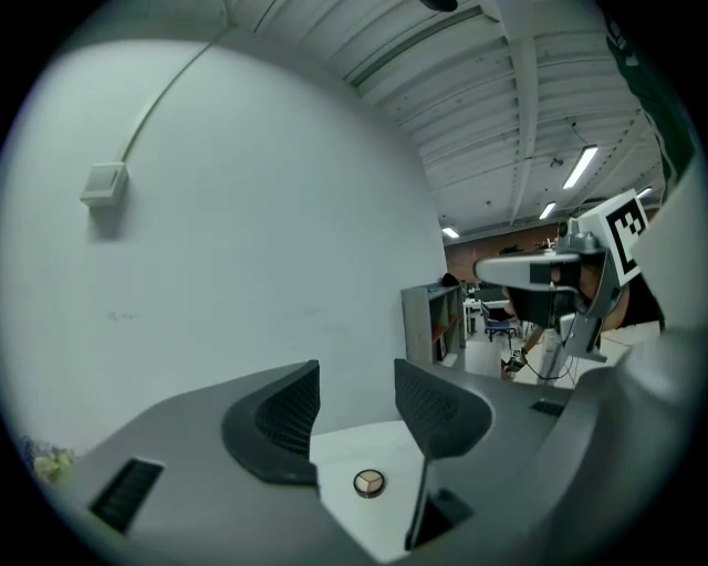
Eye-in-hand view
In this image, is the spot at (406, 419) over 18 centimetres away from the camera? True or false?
False.
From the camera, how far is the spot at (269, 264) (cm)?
38.1 centimetres.
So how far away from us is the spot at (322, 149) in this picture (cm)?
53.6 centimetres.
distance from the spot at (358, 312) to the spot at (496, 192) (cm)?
394.8 centimetres.
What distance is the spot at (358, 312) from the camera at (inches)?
23.0 inches.
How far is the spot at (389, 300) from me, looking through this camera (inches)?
28.7 inches.
